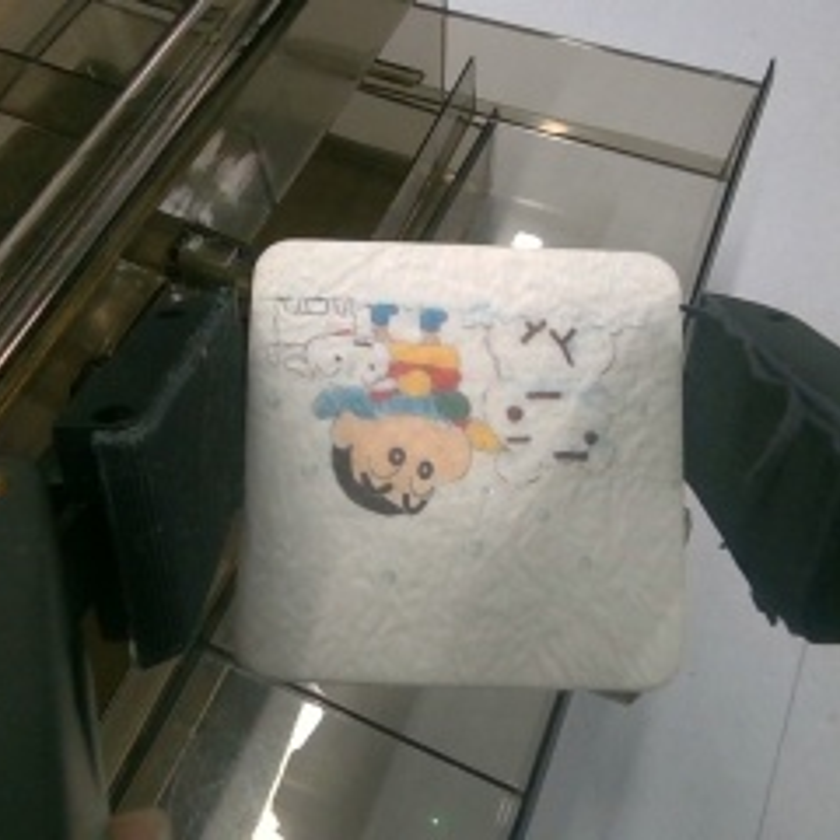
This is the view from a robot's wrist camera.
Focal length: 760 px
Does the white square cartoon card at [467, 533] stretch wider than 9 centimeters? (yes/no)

no

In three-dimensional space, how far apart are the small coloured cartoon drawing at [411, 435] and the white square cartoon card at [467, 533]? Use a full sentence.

Going straight from the small coloured cartoon drawing at [411, 435] to the white square cartoon card at [467, 533] covers 1.3 centimeters.

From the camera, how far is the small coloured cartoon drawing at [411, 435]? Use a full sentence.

The distance from the camera to the small coloured cartoon drawing at [411, 435] is 8.9 centimeters.

